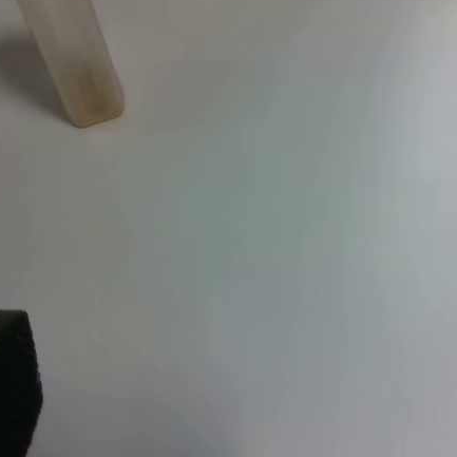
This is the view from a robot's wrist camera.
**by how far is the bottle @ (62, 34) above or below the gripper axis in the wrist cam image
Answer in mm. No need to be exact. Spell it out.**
up: twenty-two millimetres

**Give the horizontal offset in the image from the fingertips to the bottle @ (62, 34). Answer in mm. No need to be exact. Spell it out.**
left: one hundred forty-one millimetres

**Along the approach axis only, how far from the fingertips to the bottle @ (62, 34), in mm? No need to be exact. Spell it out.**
three hundred six millimetres

